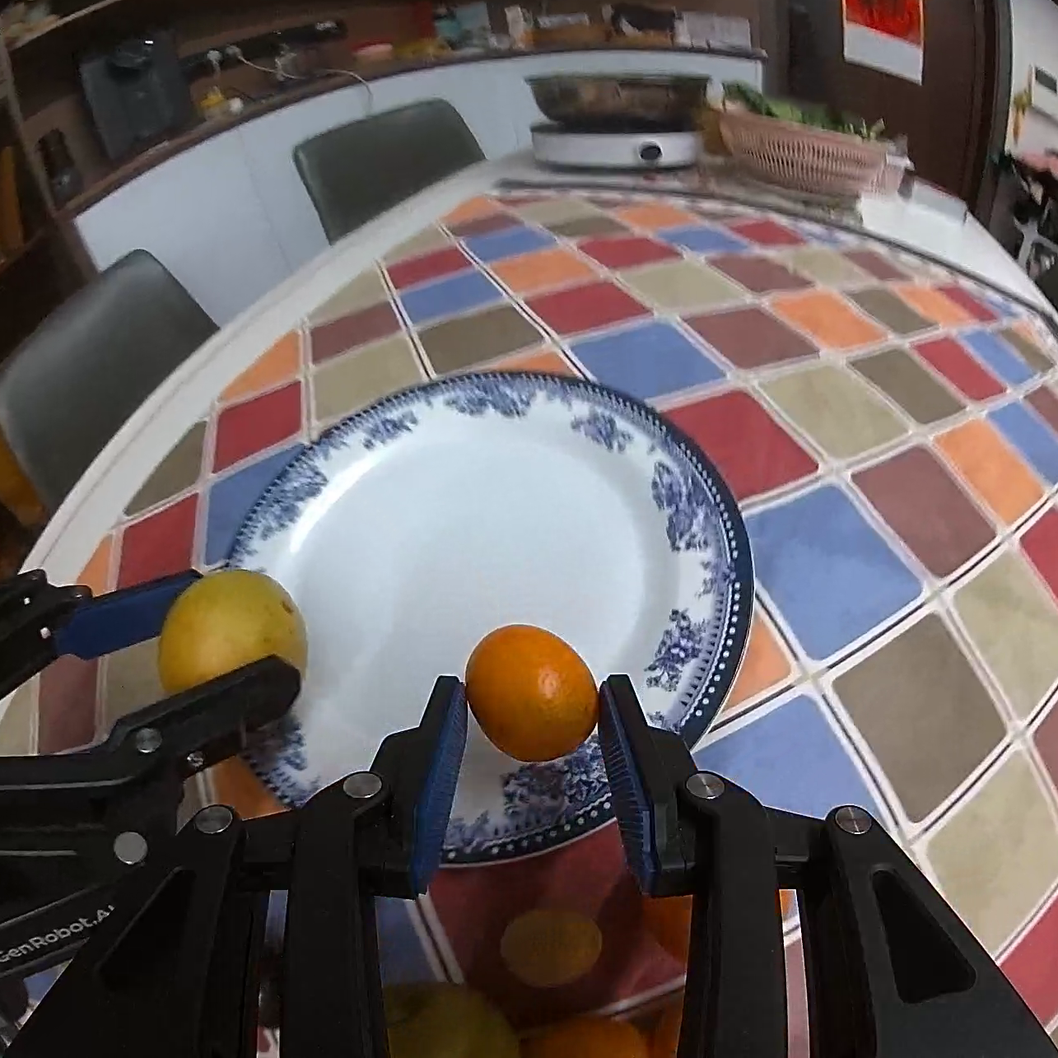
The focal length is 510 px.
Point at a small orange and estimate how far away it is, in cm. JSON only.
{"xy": [531, 692], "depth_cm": 11.4}
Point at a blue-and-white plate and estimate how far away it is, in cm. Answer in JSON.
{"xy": [467, 505], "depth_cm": 21.5}
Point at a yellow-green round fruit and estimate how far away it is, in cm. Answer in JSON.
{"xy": [234, 617], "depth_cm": 12.5}
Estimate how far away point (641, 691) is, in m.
0.156
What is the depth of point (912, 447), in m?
0.211
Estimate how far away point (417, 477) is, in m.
0.229
